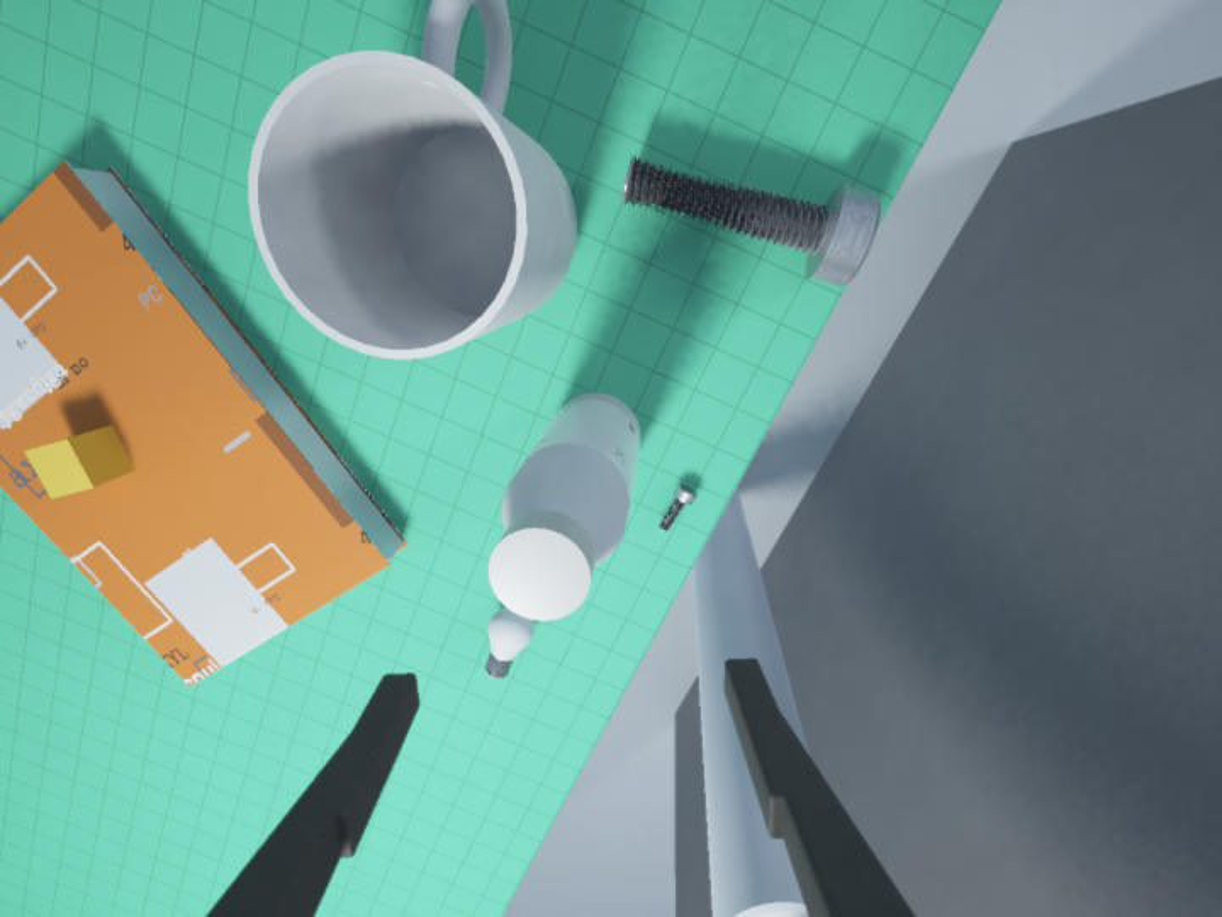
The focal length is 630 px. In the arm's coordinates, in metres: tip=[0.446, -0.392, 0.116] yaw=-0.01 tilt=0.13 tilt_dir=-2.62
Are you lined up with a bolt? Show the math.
Bolt: pixel (678, 505)
Spot straight below the gripper: (602, 550)
Error right in the picture: about 0.025 m
Error up in the picture: about -0.030 m (measured in the arm's xy plane; from this camera angle, the point appears above the landing spot)
Picture right, in the arm's axes = (cos(yaw), sin(yaw)) = (cos(-0.01), sin(-0.01)) = (1.000, -0.010)
Picture up, in the arm's axes = (-sin(yaw), cos(yaw)) = (0.010, 1.000)
Move = error right * picture right + error up * picture up = 0.025 * (1.000, -0.010) + (-0.030) * (0.010, 1.000) = (0.025, -0.030) m
Goal = tip + move = (0.446, -0.392) + (0.025, -0.030) = (0.471, -0.422) m
Distance to move = sqrt(0.025^2 + (-0.030)^2) = 0.039 m
Lined up (within 0.02 m)? 0.039 >= 0.02, so no
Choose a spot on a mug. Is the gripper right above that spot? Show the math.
Mug: pixel (409, 196)
Spot straight below the gripper: (602, 550)
Error right in the picture: about -0.095 m
Error up in the picture: about 0.119 m
Picture right, in the arm's axes = (cos(yaw), sin(yaw)) = (cos(-0.01), sin(-0.01)) = (1.000, -0.010)
Picture up, in the arm's axes = (-sin(yaw), cos(yaw)) = (0.010, 1.000)
Move = error right * picture right + error up * picture up = -0.095 * (1.000, -0.010) + 0.119 * (0.010, 1.000) = (-0.094, 0.120) m
Goal = tip + move = (0.446, -0.392) + (-0.094, 0.120) = (0.352, -0.272) m
Distance to move = sqrt((-0.094)^2 + 0.120^2) = 0.152 m
Lined up (within 0.02 m)? 0.152 >= 0.02, so no
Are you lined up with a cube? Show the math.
Cube: pixel (80, 462)
Spot straight below the gripper: (602, 550)
Error right in the picture: about -0.252 m
Error up in the picture: about 0.006 m
Picture right, in the arm's axes = (cos(yaw), sin(yaw)) = (cos(-0.01), sin(-0.01)) = (1.000, -0.010)
Picture up, in the arm's axes = (-sin(yaw), cos(yaw)) = (0.010, 1.000)
Move = error right * picture right + error up * picture up = -0.252 * (1.000, -0.010) + 0.006 * (0.010, 1.000) = (-0.252, 0.009) m
Goal = tip + move = (0.446, -0.392) + (-0.252, 0.009) = (0.194, -0.383) m
Distance to move = sqrt((-0.252)^2 + 0.009^2) = 0.252 m
Lined up (within 0.02 m)? 0.252 >= 0.02, so no
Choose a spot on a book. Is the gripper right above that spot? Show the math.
Book: pixel (190, 428)
Spot straight below the gripper: (602, 550)
Error right in the picture: about -0.213 m
Error up in the picture: about 0.016 m
Picture right, in the arm's axes = (cos(yaw), sin(yaw)) = (cos(-0.01), sin(-0.01)) = (1.000, -0.010)
Picture up, in the arm's axes = (-sin(yaw), cos(yaw)) = (0.010, 1.000)
Move = error right * picture right + error up * picture up = -0.213 * (1.000, -0.010) + 0.016 * (0.010, 1.000) = (-0.213, 0.018) m
Goal = tip + move = (0.446, -0.392) + (-0.213, 0.018) = (0.233, -0.374) m
Distance to move = sqrt((-0.213)^2 + 0.018^2) = 0.214 m
Lined up (within 0.02 m)? 0.214 >= 0.02, so no
